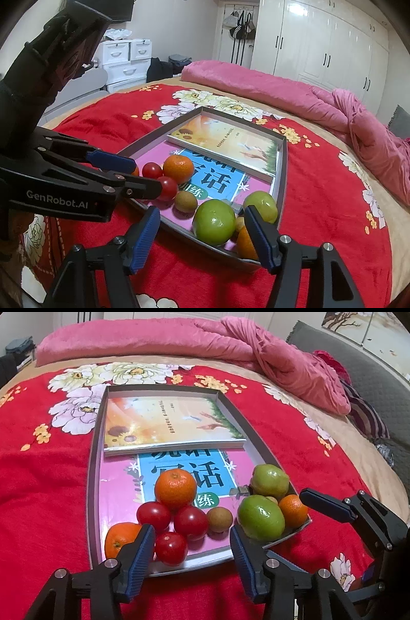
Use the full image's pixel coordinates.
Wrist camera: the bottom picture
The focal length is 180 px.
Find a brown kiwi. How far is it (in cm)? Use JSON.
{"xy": [219, 519], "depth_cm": 16.4}
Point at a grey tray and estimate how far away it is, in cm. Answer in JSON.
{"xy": [95, 463], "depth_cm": 17.6}
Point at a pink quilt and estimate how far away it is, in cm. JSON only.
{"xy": [192, 343], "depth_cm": 53.0}
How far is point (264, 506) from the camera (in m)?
0.163
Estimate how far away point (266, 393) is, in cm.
42.8
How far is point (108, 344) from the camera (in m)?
0.437
